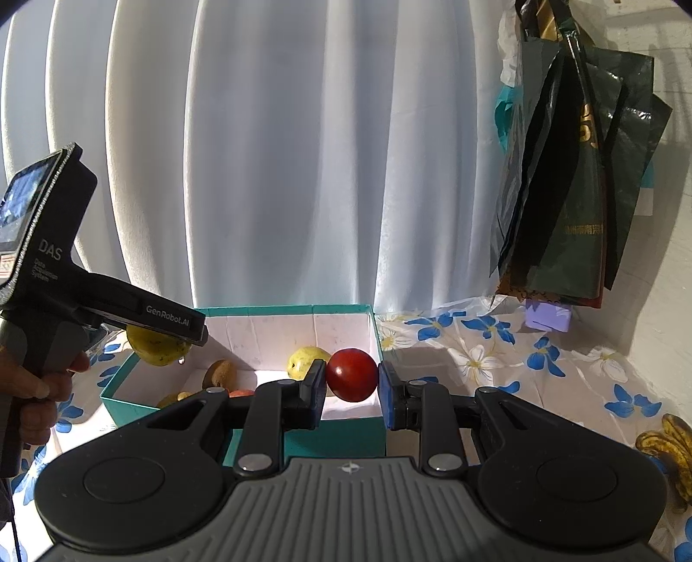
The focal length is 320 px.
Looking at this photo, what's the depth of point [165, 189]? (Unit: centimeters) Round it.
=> 46 centimeters
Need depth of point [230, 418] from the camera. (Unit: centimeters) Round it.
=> 8 centimeters
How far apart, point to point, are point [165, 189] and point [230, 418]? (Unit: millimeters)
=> 516 millimeters
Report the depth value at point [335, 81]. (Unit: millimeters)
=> 439 millimeters
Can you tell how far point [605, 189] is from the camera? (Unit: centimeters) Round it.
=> 28 centimeters
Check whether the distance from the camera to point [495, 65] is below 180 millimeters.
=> no
